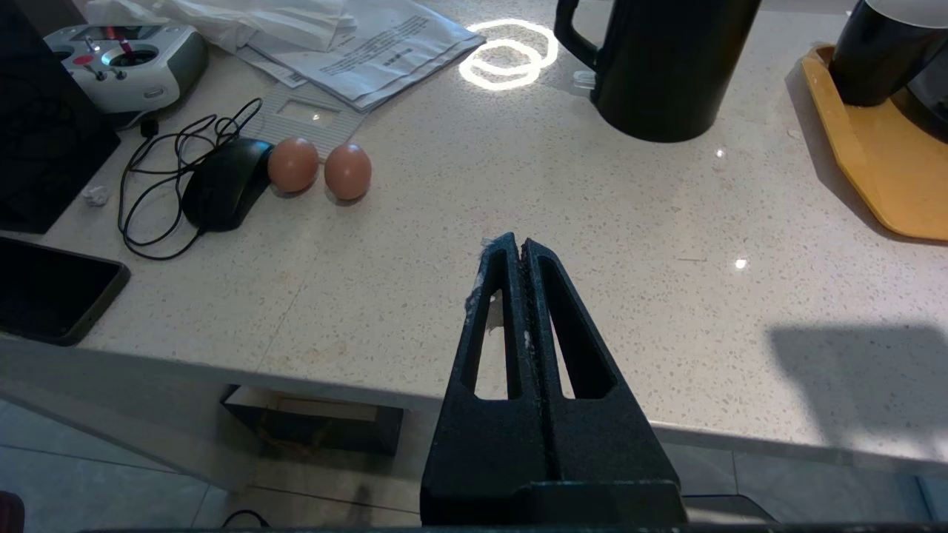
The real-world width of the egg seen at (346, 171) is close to 0.043 m.
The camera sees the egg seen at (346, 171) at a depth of 0.447 m.
